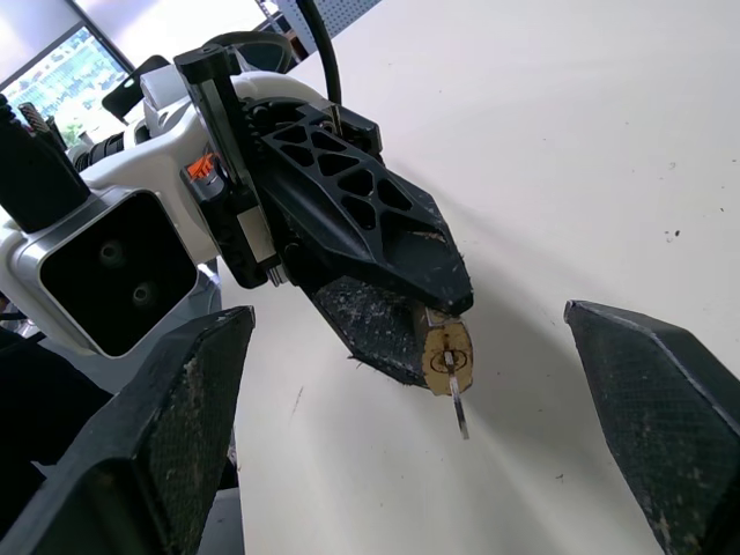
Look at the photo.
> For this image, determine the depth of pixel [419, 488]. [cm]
17.6 centimetres
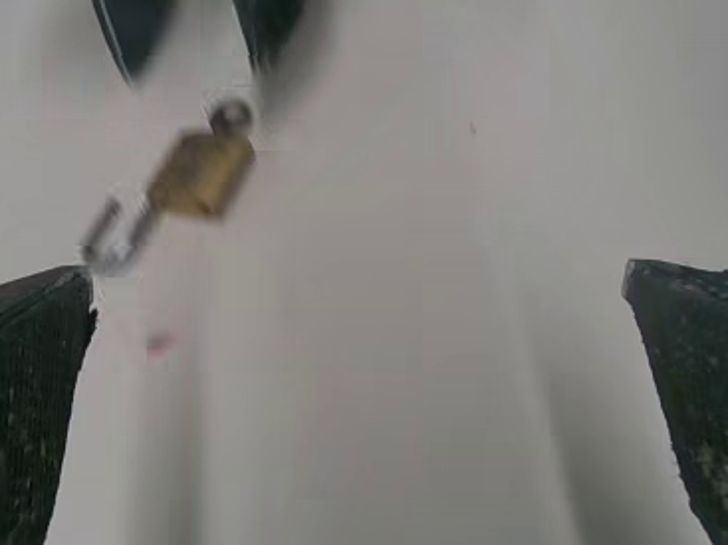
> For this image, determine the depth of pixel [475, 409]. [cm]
16.2 centimetres
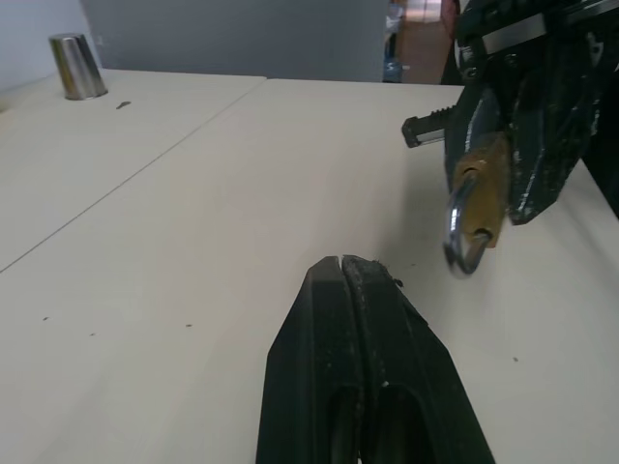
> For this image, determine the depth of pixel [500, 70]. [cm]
12.8 centimetres
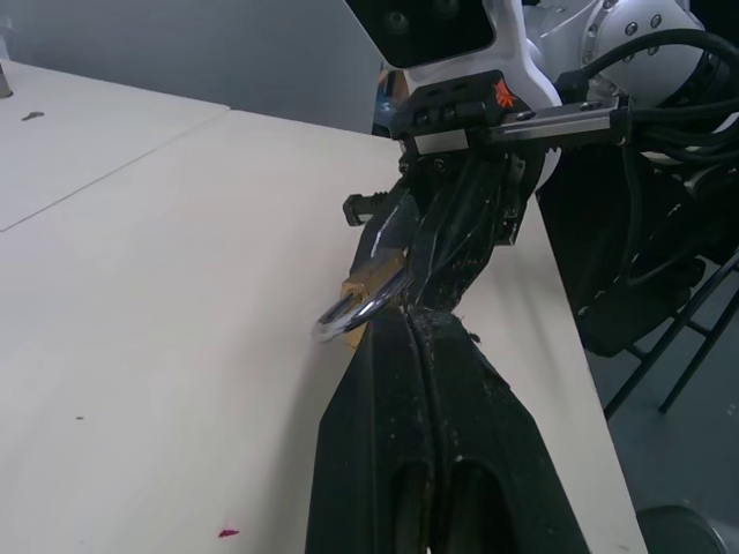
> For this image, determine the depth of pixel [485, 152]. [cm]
14.5 centimetres
